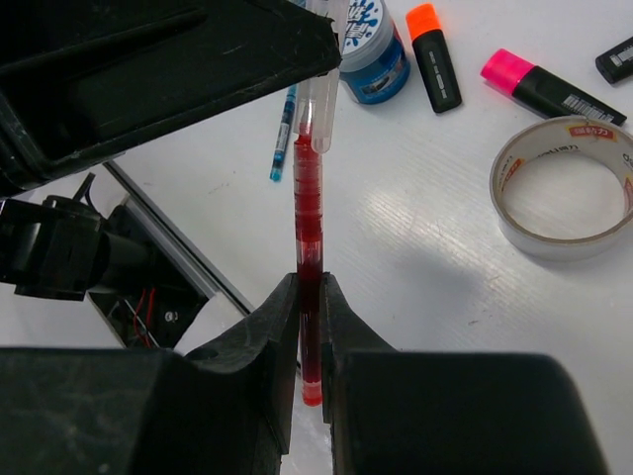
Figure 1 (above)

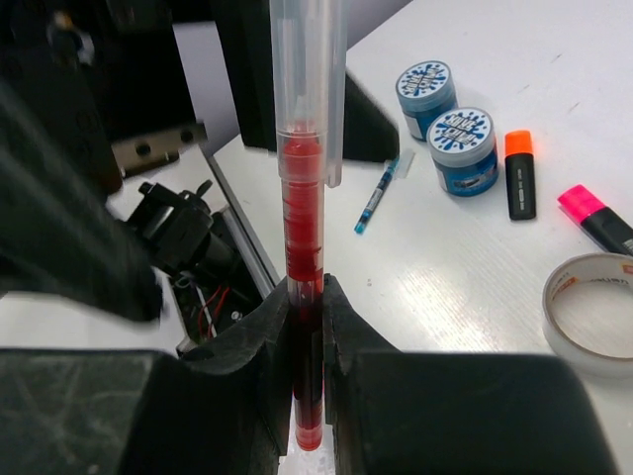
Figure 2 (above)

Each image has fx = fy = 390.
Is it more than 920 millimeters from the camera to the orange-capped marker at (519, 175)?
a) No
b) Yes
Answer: a
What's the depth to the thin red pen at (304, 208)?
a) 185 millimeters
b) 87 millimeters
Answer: b
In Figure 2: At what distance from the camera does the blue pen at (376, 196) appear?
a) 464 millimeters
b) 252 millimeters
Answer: a
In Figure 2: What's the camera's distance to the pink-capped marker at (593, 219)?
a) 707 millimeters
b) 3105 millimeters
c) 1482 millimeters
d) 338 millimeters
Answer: d
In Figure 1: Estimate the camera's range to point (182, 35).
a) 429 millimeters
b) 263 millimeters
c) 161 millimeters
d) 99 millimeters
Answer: d
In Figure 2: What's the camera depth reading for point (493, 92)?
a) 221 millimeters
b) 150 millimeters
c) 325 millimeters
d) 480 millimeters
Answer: d
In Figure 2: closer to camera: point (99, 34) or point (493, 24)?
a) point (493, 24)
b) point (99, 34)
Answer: b
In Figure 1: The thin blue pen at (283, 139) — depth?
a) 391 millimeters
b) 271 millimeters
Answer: a
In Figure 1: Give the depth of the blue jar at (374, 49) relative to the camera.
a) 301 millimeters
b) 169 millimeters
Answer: a
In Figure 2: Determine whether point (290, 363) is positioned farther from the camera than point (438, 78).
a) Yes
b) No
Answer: b
